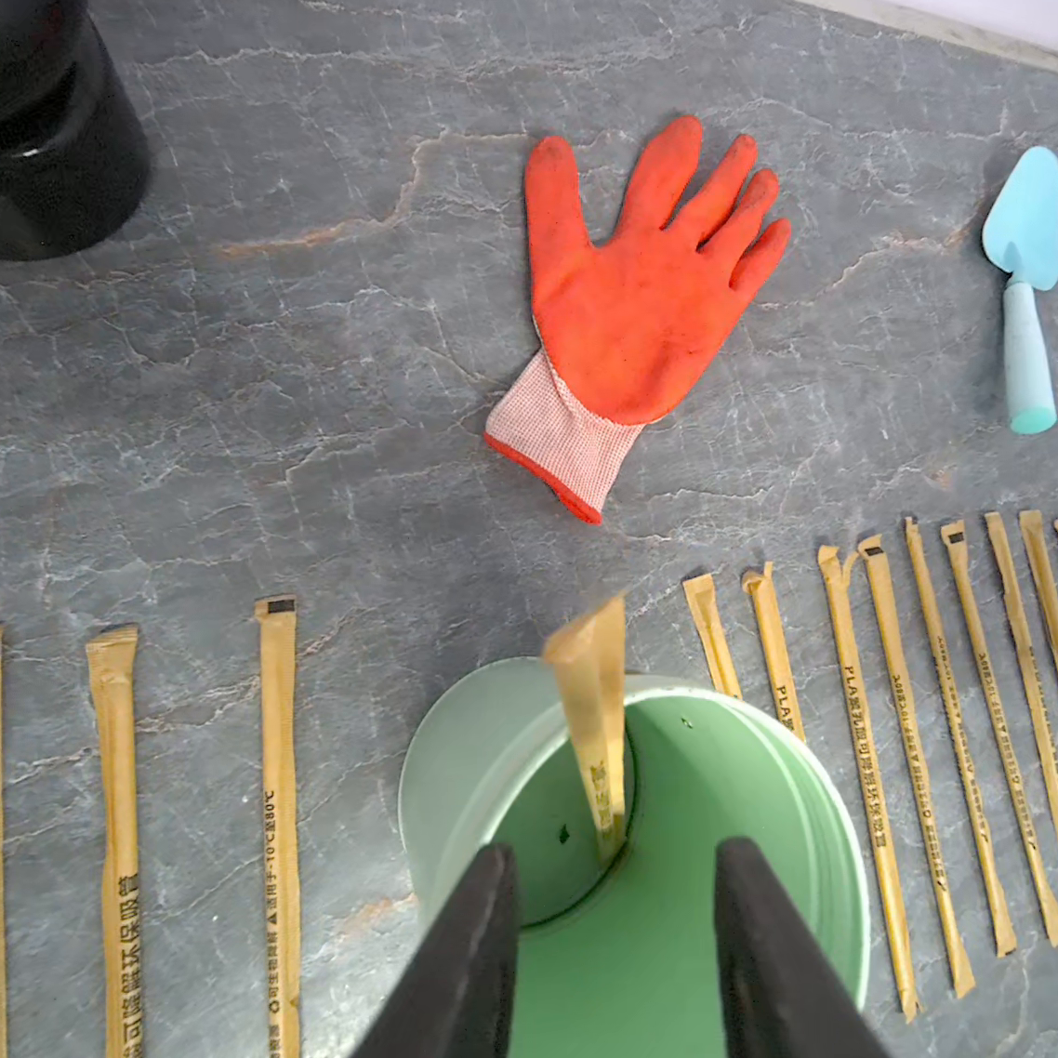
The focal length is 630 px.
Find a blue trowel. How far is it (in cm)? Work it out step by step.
Location: (1020, 237)
Endpoints: (1016, 432), (1024, 152)
Size in the image = √((1024 − 1016)² + (432 − 152)²) = 280 px
Physical size ≈ 19.5 cm
Distance = focal length × physical size ÷ size in the image = 630 × 19.5 ÷ 280 = 43.9 cm
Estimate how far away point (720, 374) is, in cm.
34.8
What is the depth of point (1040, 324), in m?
0.45
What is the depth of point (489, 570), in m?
0.29
